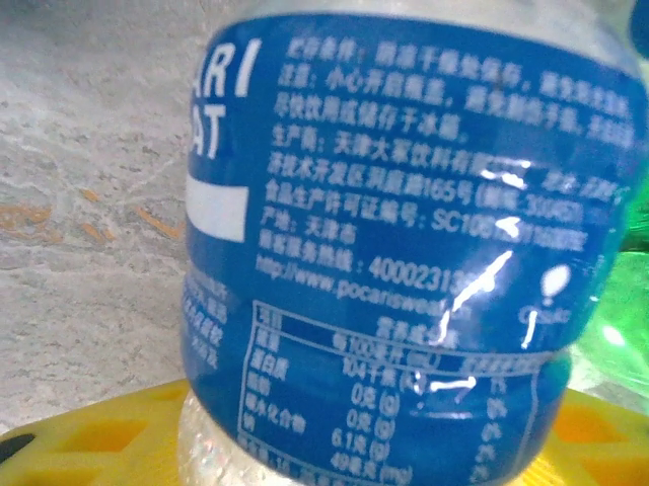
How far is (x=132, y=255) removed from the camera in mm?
105

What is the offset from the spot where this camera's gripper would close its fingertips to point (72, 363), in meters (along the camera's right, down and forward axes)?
(-0.073, -0.002, 0.016)

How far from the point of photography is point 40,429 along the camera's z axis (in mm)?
65

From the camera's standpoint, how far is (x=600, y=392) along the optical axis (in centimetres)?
12.7

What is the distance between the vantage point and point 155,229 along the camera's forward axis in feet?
0.343

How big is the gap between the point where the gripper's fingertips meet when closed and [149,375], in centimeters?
5.6

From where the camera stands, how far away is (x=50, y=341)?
107mm

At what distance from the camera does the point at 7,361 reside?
0.107 meters

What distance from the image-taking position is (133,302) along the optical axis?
0.108 m

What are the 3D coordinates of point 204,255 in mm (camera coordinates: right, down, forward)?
(-19, 2, 62)

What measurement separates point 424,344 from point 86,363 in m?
0.101

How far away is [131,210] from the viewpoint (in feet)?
0.338

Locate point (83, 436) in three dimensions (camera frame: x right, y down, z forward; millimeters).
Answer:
(-43, 34, 68)

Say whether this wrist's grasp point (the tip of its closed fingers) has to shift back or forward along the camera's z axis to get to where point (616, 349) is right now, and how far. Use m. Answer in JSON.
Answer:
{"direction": "forward", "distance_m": 0.025}

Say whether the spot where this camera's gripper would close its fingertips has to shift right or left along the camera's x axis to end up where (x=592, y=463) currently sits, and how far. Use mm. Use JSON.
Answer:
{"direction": "right", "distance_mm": 35}

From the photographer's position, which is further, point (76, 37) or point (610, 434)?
point (76, 37)

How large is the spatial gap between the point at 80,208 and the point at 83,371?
4.6 centimetres

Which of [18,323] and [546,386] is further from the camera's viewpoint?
[18,323]

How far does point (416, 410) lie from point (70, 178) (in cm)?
9.9

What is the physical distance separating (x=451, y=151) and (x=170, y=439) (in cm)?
6.6

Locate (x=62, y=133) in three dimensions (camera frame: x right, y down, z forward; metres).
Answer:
(-0.067, -0.028, 0.098)

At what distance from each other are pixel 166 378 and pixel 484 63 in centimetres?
11.0

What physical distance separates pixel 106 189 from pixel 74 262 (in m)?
0.022

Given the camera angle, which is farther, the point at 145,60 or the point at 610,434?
the point at 145,60

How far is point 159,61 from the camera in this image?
0.097 m
